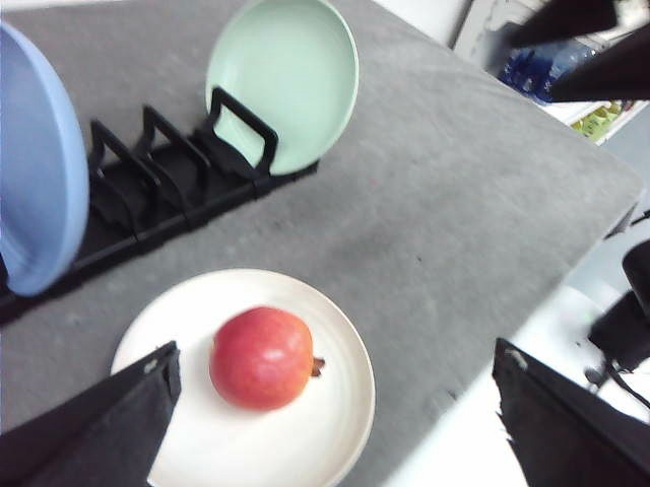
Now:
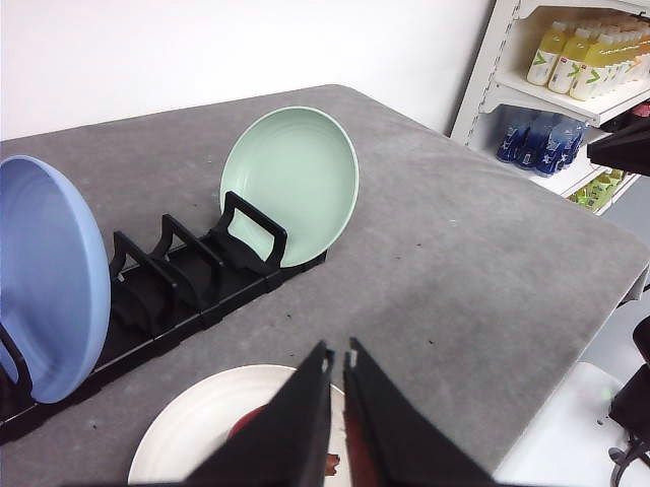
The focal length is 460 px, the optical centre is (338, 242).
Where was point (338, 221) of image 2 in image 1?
[334, 128]
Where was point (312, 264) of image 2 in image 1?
[303, 173]
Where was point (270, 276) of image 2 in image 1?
[259, 182]
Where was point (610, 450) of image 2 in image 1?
[585, 369]
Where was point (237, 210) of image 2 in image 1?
[224, 108]
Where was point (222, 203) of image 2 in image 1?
[209, 101]
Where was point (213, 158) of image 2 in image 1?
[199, 53]
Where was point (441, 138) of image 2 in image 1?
[444, 51]
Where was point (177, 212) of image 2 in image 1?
[159, 106]
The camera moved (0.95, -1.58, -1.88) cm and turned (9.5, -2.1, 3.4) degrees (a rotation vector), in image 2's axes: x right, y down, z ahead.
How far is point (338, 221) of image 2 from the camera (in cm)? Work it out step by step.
Match in image 1: (334, 128)
Lens distortion: small
Corrected for the turn = (334, 128) rotated by (-9.5, 2.1, -3.4) degrees = (346, 206)
Shift in y = 206 − 221 = -15 px
Pixels from centre = 206 − 242 = -36 px
Depth = (focal length × move down − pixels from centre × move ahead) / shift = (460 × (-1.58) − (-36) × (-1.88)) / (-15) = (-726.8 − 67.68) / (-15) = -794.48 / (-15) = 53.0 cm
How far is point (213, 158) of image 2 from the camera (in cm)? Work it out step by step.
Match in image 1: (199, 53)
Lens distortion: small
Corrected for the turn = (199, 53) rotated by (-9.5, 2.1, -3.4) degrees = (216, 146)
Shift in y = 146 − 158 = -12 px
Pixels from centre = 146 − 242 = -96 px
Depth = (focal length × move down − pixels from centre × move ahead) / shift = (460 × (-1.58) − (-96) × (-1.88)) / (-12) = (-726.8 − 180.48) / (-12) = -907.28 / (-12) = 75.6 cm
